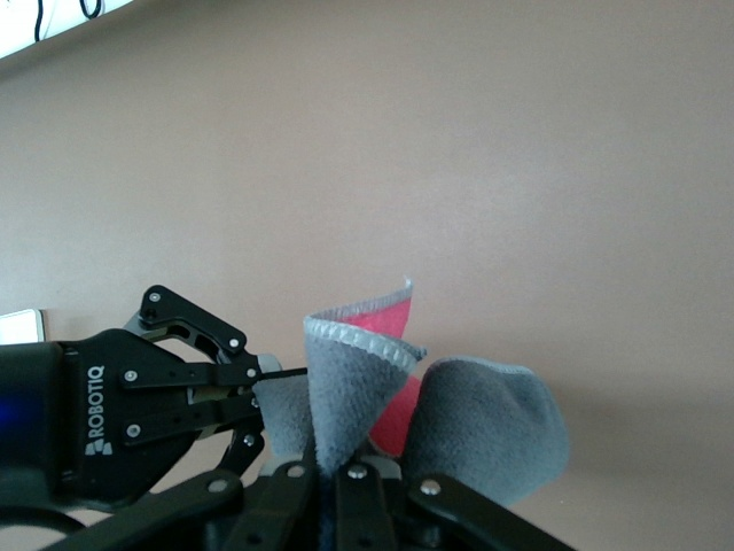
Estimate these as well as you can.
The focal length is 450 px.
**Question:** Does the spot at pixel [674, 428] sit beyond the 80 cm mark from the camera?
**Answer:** No.

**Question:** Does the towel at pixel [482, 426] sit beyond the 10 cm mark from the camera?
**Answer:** Yes.

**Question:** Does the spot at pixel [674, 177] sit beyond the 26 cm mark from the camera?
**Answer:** Yes.

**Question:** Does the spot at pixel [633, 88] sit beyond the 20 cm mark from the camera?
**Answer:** Yes.

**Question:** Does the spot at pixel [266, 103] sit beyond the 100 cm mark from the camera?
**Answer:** No.

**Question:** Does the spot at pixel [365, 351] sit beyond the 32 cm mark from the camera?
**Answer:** No.

